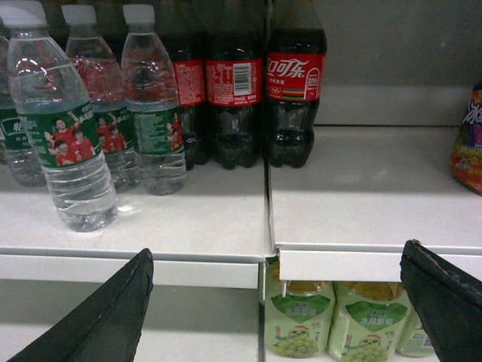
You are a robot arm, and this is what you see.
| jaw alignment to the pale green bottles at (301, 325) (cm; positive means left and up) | (-6.5, -31.0) |
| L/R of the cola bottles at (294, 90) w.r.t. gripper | right |
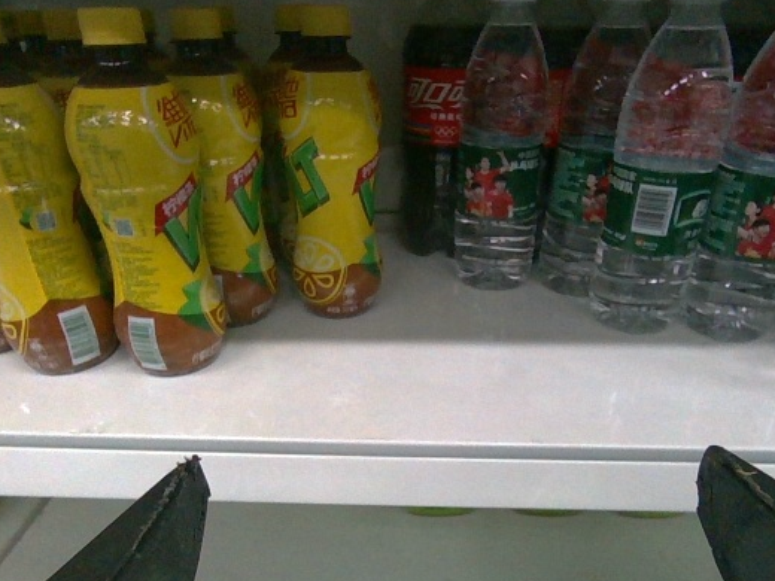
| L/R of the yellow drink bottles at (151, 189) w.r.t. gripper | left |
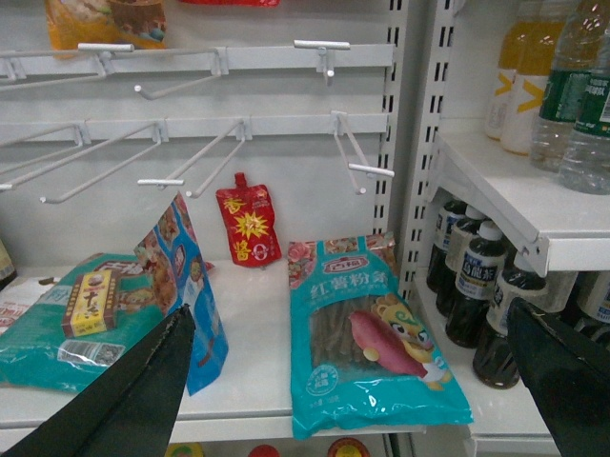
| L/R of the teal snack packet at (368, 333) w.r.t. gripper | right |
